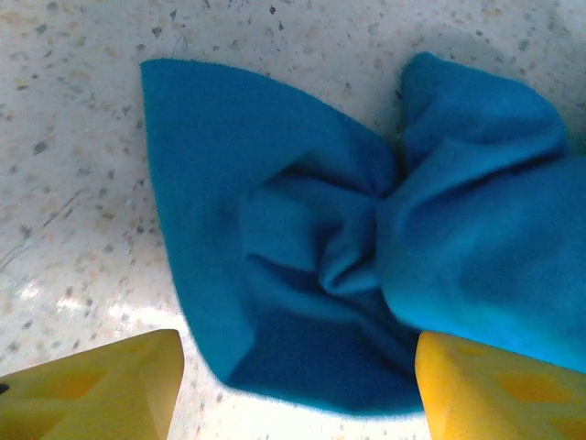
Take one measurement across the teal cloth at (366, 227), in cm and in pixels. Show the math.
True size ≈ 9.3 cm
Edge pixels: (364, 127), (370, 414)
Size in the image = √((370 − 364)² + (414 − 127)²) = 287 px
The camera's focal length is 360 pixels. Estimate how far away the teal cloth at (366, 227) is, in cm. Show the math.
Distance from the camera = focal length × true size ÷ size in the image = 360 × 9.3 ÷ 287 = 11.7 cm
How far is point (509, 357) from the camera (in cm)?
7.3
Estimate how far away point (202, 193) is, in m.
0.097
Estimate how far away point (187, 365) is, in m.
0.137
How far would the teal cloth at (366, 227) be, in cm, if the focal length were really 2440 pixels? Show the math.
Distance from the camera = focal length × true size ÷ size in the image = 2440 × 9.3 ÷ 287 = 79.1 cm
